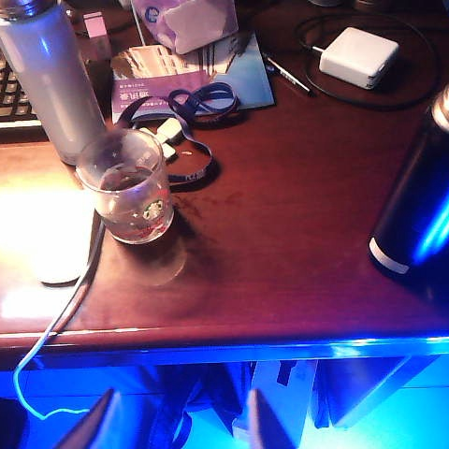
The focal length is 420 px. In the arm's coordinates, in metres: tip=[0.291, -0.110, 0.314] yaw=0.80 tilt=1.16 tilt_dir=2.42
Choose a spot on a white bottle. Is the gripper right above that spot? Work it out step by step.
White bottle: at (47, 79)
Going straight down, the gripper lands: below the picture
Error right in the picture ~ -0.179 m
Error up in the picture ~ 0.328 m
Picture right, in the arm's axes = (cos(yaw), sin(yaw)) = (cos(0.80), sin(0.80)) = (0.697, 0.717)
Picture up, in the arm's axes = (-sin(yaw), cos(yaw)) = (-0.717, 0.697)
Move = error right * picture right + error up * picture up = -0.179 * (0.697, 0.717) + 0.328 * (-0.717, 0.697) = (-0.360, 0.100) m
Target = tip + move = (0.291, -0.110) + (-0.360, 0.100) = (-0.069, -0.010) m
Distance to move = sqrt((-0.360)**2 + 0.100**2) = 0.374 m
Lined up (within 0.02 m)? 0.374 >= 0.02, so no
